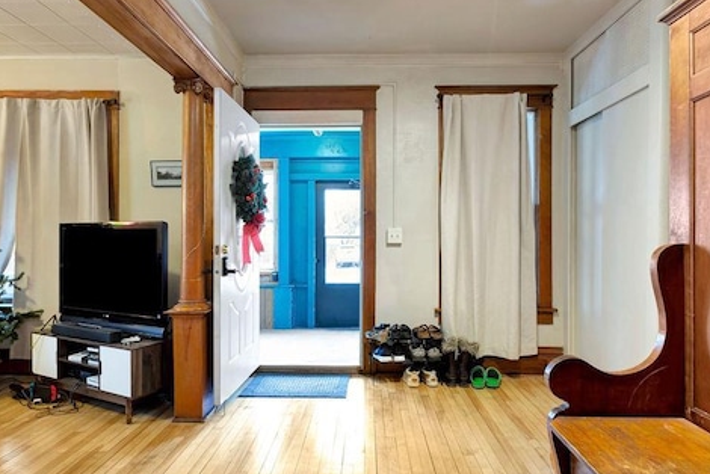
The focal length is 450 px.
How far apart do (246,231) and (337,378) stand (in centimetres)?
144

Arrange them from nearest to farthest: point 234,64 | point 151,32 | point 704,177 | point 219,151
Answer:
point 704,177 → point 151,32 → point 219,151 → point 234,64

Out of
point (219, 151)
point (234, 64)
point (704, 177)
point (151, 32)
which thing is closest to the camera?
point (704, 177)

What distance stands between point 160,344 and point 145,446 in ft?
2.23

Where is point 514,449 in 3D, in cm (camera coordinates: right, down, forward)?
(88, 117, 244)

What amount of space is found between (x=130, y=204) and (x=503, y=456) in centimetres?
326

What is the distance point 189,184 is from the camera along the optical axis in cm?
288

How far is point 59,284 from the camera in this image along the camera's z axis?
3.42m

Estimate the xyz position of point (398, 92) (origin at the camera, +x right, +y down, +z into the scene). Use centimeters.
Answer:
(37, -123, 382)

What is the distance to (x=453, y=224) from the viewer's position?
3.72m

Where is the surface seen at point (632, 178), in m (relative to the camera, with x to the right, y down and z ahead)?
(1.75, -0.37, 2.82)

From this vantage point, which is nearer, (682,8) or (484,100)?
(682,8)

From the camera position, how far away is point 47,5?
9.57 feet

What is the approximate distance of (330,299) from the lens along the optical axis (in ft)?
19.7

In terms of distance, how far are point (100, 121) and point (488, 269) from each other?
340cm

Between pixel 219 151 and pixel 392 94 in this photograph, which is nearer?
pixel 219 151

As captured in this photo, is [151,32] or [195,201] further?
[195,201]

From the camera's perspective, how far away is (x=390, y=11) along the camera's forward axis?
9.93 ft

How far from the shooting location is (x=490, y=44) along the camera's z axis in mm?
3590

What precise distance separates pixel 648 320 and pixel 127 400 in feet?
10.5

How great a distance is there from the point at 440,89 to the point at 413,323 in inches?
79.0

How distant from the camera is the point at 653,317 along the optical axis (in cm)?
252

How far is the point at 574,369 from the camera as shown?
151 centimetres
